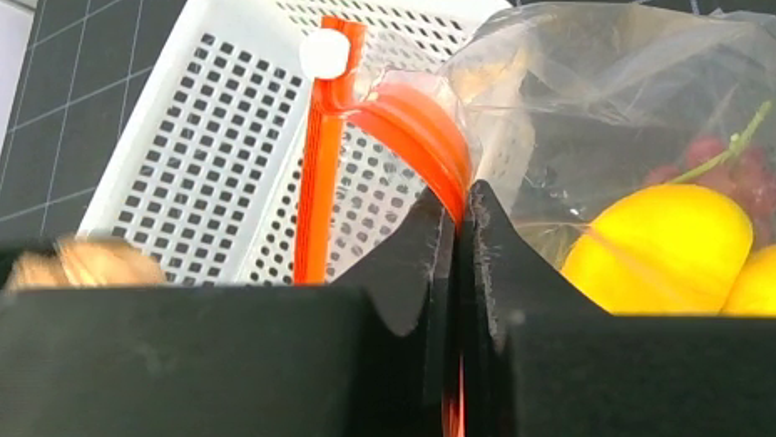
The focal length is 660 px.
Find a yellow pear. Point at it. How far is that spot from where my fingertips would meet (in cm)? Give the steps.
Where the fingertips would meet: at (458, 200), depth ≈ 14.9 cm
Yellow pear: at (666, 248), depth ≈ 24.3 cm
Ahead = object depth - fingertip depth = 24.3 - 14.9 = 9.4 cm
Right of the fingertips ≈ 7.5 cm
Down from the fingertips ≈ 2.9 cm
Total distance = sqrt(ahead^2 + right^2 + down^2) = sqrt(9.4^2 + 7.5^2 + 2.9^2) = 12.4 cm
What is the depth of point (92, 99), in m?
0.657
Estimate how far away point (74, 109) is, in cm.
67.0
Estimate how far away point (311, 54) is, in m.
0.192
